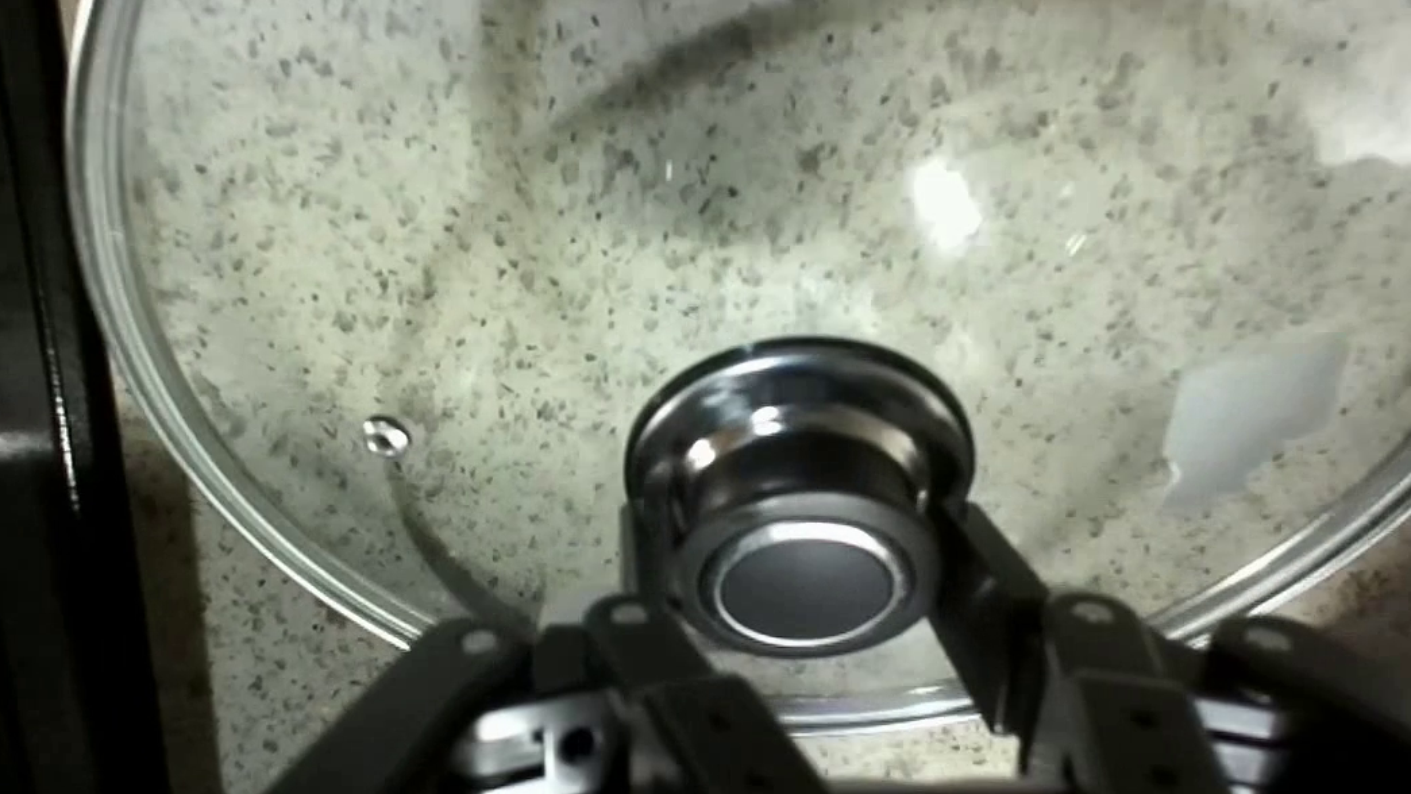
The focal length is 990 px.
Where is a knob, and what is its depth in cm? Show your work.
Location: (798, 485)
Opposite edges: (750, 653), (829, 337)
Size in the image = √((829 - 750)² + (653 - 337)²) = 326 px
True size ≈ 5.4 cm
Depth = focal length · true size / size in the image = 990 · 5.4 / 326 = 16.4 cm
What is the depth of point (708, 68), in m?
0.241
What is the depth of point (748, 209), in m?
0.254
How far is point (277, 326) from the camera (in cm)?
27.2
